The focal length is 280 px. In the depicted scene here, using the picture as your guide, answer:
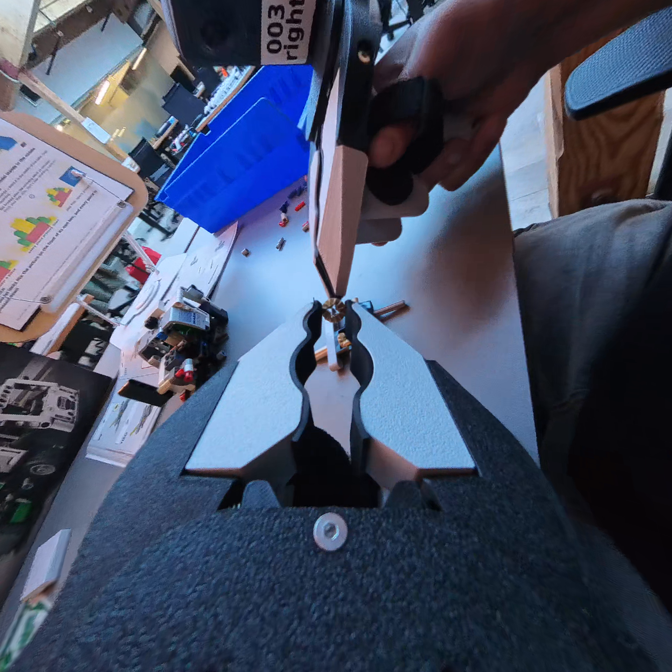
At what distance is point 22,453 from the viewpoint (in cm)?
38.5

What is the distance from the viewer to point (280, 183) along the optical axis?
0.44 meters

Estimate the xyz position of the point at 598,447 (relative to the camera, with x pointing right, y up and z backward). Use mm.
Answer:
(183, -78, -197)

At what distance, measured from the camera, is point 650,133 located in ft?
2.01

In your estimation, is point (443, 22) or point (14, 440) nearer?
point (443, 22)

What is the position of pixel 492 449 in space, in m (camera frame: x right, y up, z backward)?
(0.038, -0.027, -0.068)

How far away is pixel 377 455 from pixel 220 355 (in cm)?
26.9

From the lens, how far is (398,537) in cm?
4.9

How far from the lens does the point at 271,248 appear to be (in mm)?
368

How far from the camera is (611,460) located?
0.613 ft

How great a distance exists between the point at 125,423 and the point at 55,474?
0.504ft

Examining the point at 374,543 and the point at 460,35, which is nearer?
the point at 374,543

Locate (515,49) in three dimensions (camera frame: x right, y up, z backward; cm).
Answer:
(9.3, 14.9, -14.7)

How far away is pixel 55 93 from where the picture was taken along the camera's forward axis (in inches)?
192.48

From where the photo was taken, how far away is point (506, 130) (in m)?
1.35

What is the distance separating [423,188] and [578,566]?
15.7cm

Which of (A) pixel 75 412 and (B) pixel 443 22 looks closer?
(B) pixel 443 22

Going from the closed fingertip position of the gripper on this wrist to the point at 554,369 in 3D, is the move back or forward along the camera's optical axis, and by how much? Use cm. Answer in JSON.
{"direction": "forward", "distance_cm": 11.8}

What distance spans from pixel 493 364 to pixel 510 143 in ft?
5.34

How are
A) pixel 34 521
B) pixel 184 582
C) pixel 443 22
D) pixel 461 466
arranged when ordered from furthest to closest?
pixel 34 521, pixel 443 22, pixel 461 466, pixel 184 582

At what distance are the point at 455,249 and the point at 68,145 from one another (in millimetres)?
657

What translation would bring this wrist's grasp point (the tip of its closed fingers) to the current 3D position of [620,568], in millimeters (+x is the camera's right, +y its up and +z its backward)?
(179, -161, -25)

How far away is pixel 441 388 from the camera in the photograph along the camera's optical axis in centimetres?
8.6

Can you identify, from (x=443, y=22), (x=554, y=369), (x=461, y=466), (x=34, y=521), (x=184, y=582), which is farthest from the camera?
(x=34, y=521)

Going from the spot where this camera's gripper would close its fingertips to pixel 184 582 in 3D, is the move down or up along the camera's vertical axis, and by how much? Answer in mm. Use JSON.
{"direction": "down", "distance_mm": 53}

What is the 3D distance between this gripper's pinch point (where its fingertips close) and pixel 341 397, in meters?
0.07

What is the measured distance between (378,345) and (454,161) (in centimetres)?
14.6
